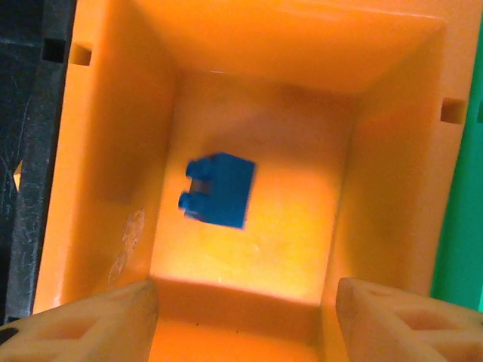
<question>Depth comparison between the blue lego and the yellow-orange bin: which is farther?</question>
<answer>The blue lego.</answer>
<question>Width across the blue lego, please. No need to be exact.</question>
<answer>About 3 cm.</answer>
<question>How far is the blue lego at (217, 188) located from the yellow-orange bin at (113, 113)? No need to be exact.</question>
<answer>About 5 cm.</answer>
